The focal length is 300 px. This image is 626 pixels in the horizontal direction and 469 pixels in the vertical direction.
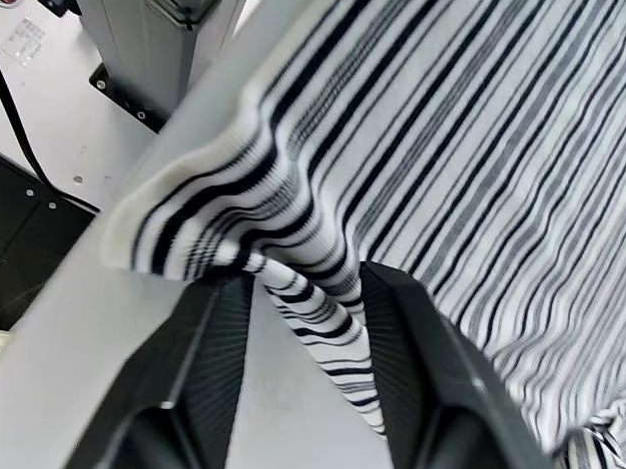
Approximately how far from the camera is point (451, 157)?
119 mm

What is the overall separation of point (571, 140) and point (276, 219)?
0.443 ft

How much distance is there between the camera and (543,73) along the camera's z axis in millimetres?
124

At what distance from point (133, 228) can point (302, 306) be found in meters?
0.050

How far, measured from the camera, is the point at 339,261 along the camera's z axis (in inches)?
3.90

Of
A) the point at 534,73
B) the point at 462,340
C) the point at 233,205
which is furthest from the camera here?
the point at 534,73

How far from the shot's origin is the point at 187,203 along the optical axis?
7.9cm

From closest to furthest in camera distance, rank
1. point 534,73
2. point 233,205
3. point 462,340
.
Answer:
point 462,340
point 233,205
point 534,73

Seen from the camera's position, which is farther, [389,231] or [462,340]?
[389,231]

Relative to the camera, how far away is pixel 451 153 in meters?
0.119

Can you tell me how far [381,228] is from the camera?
0.107 metres

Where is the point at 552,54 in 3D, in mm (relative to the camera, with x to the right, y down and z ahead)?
(95, -71, 124)

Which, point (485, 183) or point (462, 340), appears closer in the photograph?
point (462, 340)

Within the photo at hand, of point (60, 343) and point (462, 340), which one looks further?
point (60, 343)

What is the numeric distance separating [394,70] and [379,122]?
1.6cm

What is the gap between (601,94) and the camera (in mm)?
137

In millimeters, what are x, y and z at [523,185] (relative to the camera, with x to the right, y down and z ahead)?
(90, -21, 132)

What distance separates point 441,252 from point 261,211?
2.94 inches

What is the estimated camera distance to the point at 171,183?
77mm

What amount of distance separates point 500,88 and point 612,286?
0.445 feet

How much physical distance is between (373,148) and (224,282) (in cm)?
6.8

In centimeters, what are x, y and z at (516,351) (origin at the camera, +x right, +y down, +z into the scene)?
(9.9, 5.7, 14.5)

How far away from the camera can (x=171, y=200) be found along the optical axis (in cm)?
7.8
